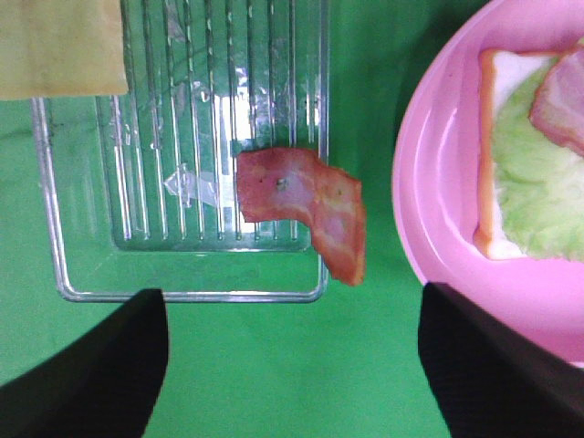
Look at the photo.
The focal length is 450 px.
Query: Can you tell how far point (547, 158) is from the camera?
Result: 8.7 in
Query: Can you tell how far point (454, 184) is from the camera?
Result: 9.8 in
Query: Can you tell how far point (379, 111) is from the camera?
Result: 9.7 in
Query: Can you tell how far point (424, 193) is from the camera?
Result: 9.7 in
Query: Can you tell how far point (369, 139) is from the camera?
Result: 9.8 in
Query: Can you tell how far point (94, 315) is from the camera?
Result: 11.2 in
Query: What is the distance between the camera and point (363, 226)?
Result: 6.5 in
Query: So how far is point (547, 158) from point (369, 139)?
Result: 3.4 in
